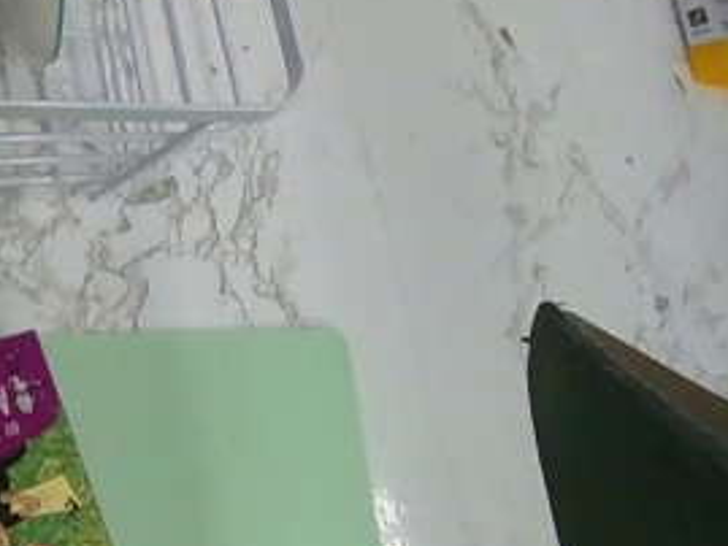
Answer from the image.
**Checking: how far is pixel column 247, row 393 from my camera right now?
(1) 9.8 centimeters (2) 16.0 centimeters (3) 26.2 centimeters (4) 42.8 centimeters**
(4) 42.8 centimeters

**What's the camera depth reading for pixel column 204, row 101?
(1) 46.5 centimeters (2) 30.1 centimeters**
(1) 46.5 centimeters

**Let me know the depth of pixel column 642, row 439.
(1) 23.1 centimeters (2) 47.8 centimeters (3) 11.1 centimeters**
(3) 11.1 centimeters

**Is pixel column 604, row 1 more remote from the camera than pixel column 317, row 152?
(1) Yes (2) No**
(1) Yes

